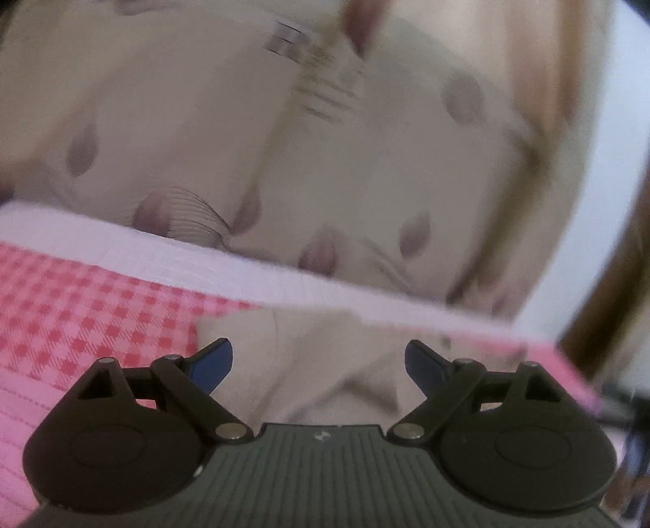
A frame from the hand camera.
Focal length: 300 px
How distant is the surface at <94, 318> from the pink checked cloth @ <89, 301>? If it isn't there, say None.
25 mm

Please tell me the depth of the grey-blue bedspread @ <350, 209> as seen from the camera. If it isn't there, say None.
None

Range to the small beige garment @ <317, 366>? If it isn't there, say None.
272 mm

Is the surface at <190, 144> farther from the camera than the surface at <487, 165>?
No

